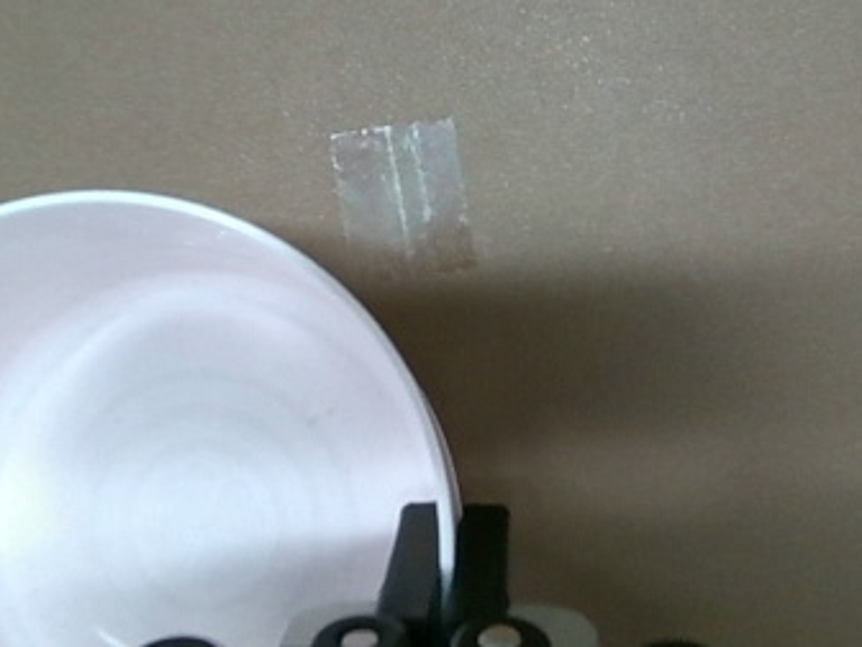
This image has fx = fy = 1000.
Prompt: For my lab report, what is the width of the small pale scrap located at [401, 196]? I need it in inches. Format: JSON
Response: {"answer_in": 0.9}

Prompt: dist the small pale scrap located at [401, 196] to the white bowl located at [93, 427]? I need it in inches. Format: JSON
Response: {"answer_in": 2.9}

Prompt: How much distance separates the camera from the white bowl located at [93, 427]? I need it in inches. Format: JSON
Response: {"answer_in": 7.5}

Prompt: Camera distance of the small pale scrap located at [401, 196]? I need it in inches. Format: JSON
Response: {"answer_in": 7.4}

